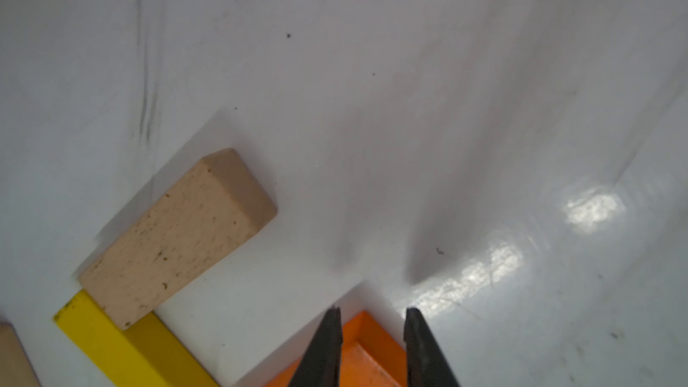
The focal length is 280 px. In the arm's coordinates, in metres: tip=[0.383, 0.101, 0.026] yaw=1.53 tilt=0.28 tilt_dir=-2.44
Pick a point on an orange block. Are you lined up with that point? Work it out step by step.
Orange block: at (372, 357)
Where the gripper would land: (379, 295)
Error right in the image ≈ 0.000 m
Error up in the image ≈ -0.014 m
Image right, in the arm's axes = (cos(yaw), sin(yaw)) = (cos(1.53), sin(1.53)) = (0.041, 0.999)
Image up, in the arm's axes = (-sin(yaw), cos(yaw)) = (-0.999, 0.041)
Move = error right × image right + error up × image up = 0.000 × (0.041, 0.999) + (-0.014) × (-0.999, 0.041) = (0.014, -0.001) m
Target = tip + move = (0.383, 0.101) + (0.014, -0.001) = (0.397, 0.100) m
Length of the move = √(0.014² + (-0.001)²) = 0.014 m
Lined up (within 0.02 m)? 0.014 < 0.02, so yes
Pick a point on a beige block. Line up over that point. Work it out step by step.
Beige block: at (215, 209)
Where the gripper would land: (379, 295)
Error right in the image ≈ -0.054 m
Error up in the image ≈ 0.036 m
Image right, in the arm's axes = (cos(yaw), sin(yaw)) = (cos(1.53), sin(1.53)) = (0.041, 0.999)
Image up, in the arm's axes = (-sin(yaw), cos(yaw)) = (-0.999, 0.041)
Move = error right × image right + error up × image up = -0.054 × (0.041, 0.999) + 0.036 × (-0.999, 0.041) = (-0.038, -0.052) m
Target = tip + move = (0.383, 0.101) + (-0.038, -0.052) = (0.345, 0.049) m
Length of the move = √((-0.038)² + (-0.052)²) = 0.064 m
Lined up before moving (within 0.02 m)? 0.064 ≥ 0.02, so no
